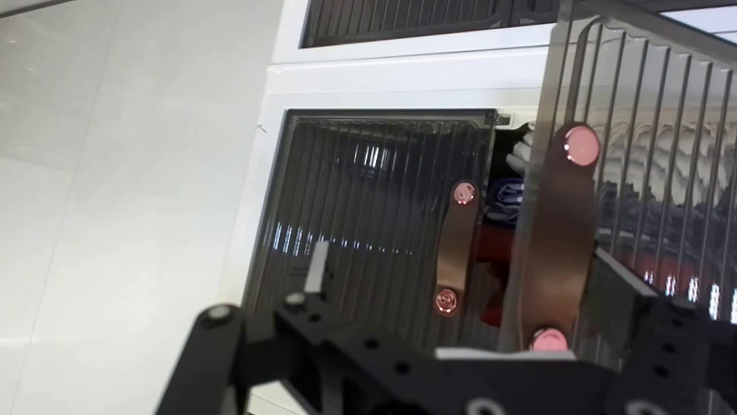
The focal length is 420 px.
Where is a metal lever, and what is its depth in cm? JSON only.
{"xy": [456, 245], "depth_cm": 28.2}
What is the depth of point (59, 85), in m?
1.215
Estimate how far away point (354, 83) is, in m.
0.352
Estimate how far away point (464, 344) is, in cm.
28.2
